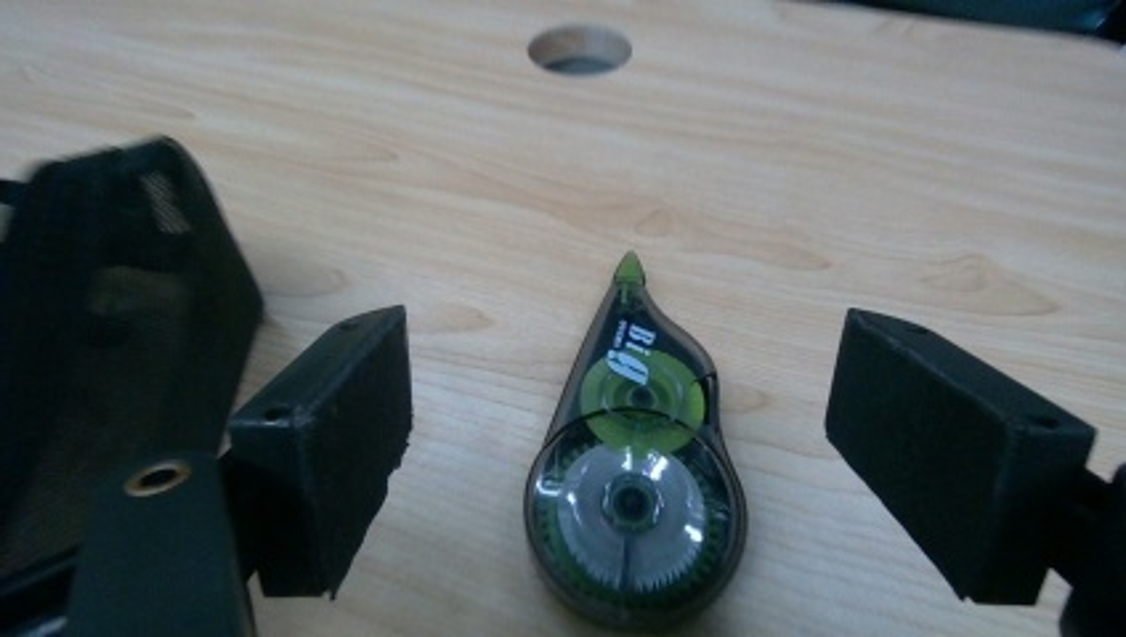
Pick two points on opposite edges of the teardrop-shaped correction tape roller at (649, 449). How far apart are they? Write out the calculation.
Actual size ~ 4.6 cm
Edges: (557, 413), (739, 486)
Size in the image = sqrt((739 - 557)**2 + (486 - 413)**2) = 196 px
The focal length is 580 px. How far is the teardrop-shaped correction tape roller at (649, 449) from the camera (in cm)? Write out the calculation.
Depth = focal length * actual size / size in the image = 580 * 4.6 / 196 = 13.6 cm
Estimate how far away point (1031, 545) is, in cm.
6.8
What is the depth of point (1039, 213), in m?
0.202
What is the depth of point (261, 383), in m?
0.162
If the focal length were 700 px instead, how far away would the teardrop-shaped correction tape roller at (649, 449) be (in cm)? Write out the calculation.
Depth = focal length * actual size / size in the image = 700 * 4.6 / 196 = 16.4 cm
